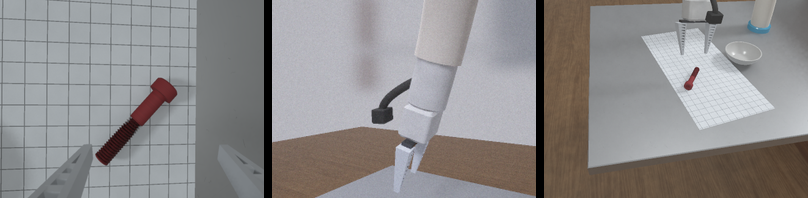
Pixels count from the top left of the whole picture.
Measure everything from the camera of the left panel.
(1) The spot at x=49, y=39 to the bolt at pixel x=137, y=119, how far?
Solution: About 11.4 cm apart.
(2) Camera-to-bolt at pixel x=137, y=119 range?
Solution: Approximately 17.5 cm.
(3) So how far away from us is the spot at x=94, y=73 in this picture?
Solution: I'd say 19.0 cm.
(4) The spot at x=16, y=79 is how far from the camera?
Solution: Its depth is about 18.3 cm.
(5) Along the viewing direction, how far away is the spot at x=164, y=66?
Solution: The depth is 19.7 cm.
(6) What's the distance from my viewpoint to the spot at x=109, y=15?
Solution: 19.0 cm, roughly.
